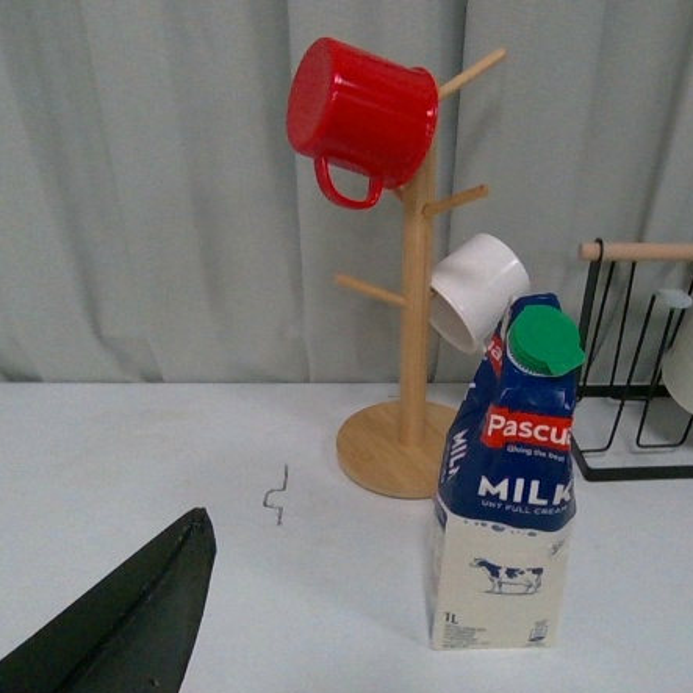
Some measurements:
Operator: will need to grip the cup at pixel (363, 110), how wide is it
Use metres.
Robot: Around 0.089 m.
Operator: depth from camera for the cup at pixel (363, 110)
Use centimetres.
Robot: Around 34.9 cm.
